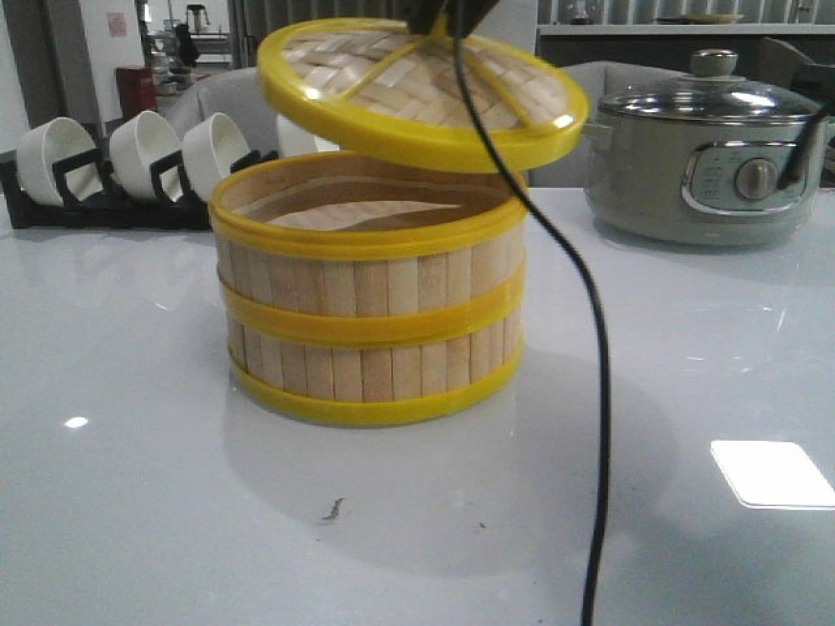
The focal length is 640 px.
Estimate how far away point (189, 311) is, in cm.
57.1
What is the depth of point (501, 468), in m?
0.369
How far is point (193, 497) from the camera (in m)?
0.348
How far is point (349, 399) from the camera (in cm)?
39.3
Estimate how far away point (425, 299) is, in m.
0.372
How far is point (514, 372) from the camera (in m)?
0.464
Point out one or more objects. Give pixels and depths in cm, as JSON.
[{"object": "glass pot lid with knob", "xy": [713, 89], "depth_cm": 70.1}, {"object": "black bowl rack", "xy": [86, 193], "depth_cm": 84.9}]
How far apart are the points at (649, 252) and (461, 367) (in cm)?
39.0
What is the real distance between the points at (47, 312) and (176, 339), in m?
0.139
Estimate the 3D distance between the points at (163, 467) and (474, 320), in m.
0.202
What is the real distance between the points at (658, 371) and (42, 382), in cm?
44.4
